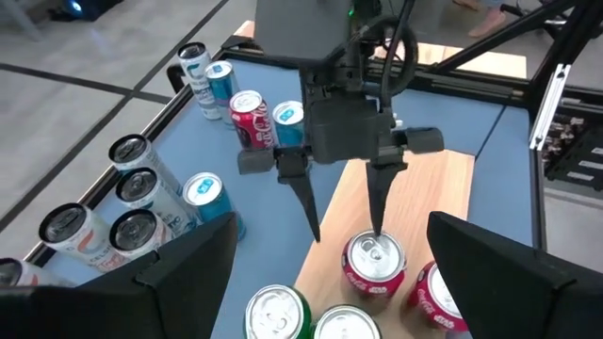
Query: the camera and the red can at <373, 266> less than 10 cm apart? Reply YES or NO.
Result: NO
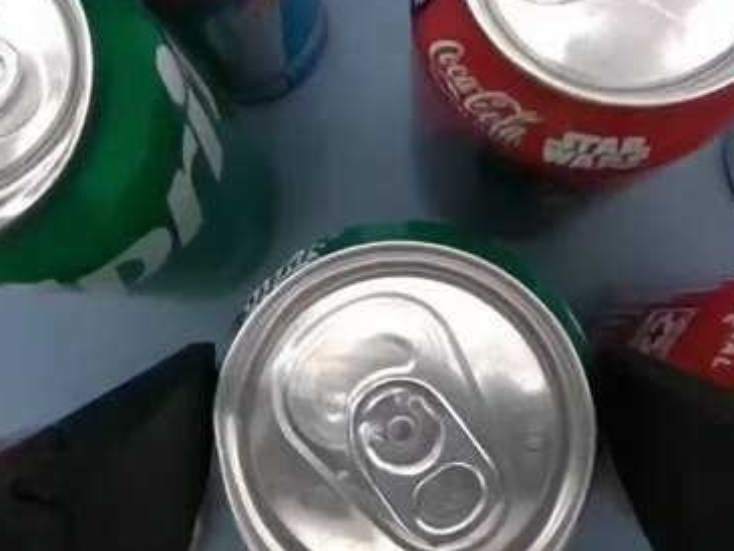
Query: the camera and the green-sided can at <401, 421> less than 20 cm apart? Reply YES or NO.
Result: YES
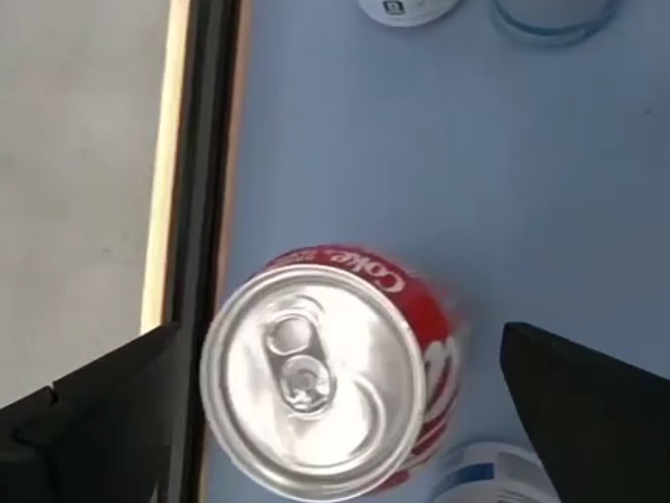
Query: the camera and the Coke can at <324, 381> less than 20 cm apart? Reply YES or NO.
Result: YES
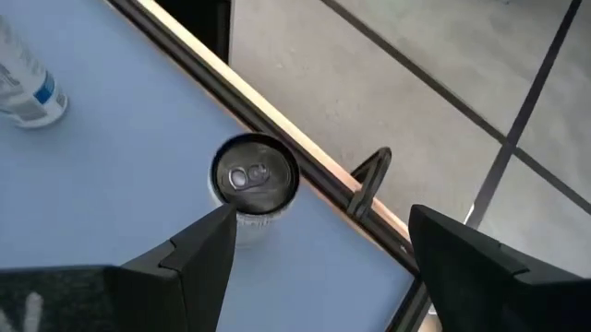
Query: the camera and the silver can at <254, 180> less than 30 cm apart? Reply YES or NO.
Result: YES
